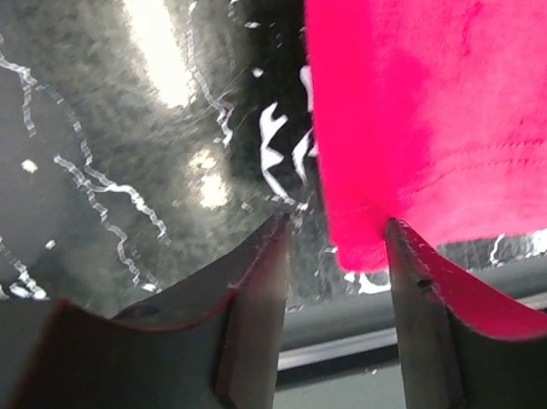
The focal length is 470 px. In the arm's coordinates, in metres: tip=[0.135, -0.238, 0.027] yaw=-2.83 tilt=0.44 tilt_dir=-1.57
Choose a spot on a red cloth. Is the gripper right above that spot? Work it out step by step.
Red cloth: at (518, 35)
Going straight down, the gripper lands at: (332, 208)
Gap right in the picture ≈ 0.057 m
Gap up in the picture ≈ 0.059 m
Picture right, in the arm's axes = (cos(yaw), sin(yaw)) = (cos(-2.83), sin(-2.83)) = (-0.952, -0.307)
Picture up, in the arm's axes = (-sin(yaw), cos(yaw)) = (0.307, -0.952)
Move = gap right × picture right + gap up × picture up = 0.057 × (-0.952, -0.307) + 0.059 × (0.307, -0.952) = (-0.036, -0.074) m
New position = tip + move = (0.135, -0.238) + (-0.036, -0.074) = (0.099, -0.312) m
Distance to move = √((-0.036)² + (-0.074)²) = 0.082 m
Lined up (within 0.02 m)? 0.082 ≥ 0.02, so no
